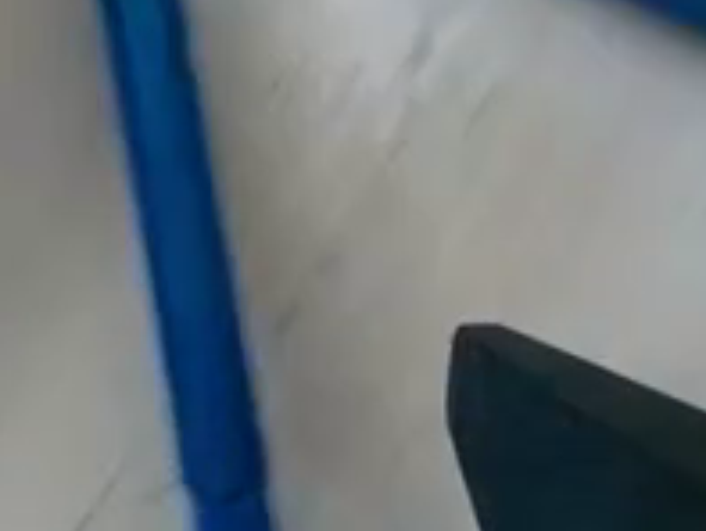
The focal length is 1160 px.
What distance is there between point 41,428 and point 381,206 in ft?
0.166

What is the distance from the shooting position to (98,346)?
14.4 centimetres

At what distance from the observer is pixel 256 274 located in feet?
0.478

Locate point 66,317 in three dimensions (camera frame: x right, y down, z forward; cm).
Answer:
(-3.6, 0.7, 14.3)

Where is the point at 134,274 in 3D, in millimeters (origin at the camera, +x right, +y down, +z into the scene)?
(-27, 1, 143)

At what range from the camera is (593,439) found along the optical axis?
0.300ft

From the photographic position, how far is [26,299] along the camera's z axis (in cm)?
14.2

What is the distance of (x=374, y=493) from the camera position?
0.151 meters

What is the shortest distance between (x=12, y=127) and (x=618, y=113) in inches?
2.88

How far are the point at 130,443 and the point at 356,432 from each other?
2.8 cm

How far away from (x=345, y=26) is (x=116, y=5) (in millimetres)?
29

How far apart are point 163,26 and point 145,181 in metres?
0.018

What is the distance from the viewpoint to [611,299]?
0.501 feet

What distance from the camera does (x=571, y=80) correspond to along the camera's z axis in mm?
149

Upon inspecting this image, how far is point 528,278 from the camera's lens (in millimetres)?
151

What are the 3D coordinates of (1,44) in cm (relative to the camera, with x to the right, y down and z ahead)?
(-4.3, -2.7, 13.8)

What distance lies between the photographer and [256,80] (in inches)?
5.65

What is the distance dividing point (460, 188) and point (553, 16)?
0.023m
